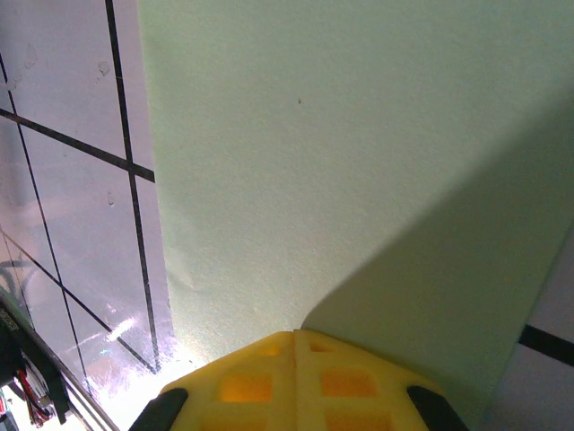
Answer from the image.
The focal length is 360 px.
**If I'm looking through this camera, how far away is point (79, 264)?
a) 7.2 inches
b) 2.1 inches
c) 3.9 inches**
a

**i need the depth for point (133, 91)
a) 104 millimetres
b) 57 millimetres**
a

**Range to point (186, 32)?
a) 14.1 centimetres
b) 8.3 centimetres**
b

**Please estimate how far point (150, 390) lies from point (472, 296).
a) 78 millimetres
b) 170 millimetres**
b

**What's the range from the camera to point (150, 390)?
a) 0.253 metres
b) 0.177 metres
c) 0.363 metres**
b

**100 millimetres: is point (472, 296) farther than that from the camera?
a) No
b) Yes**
a

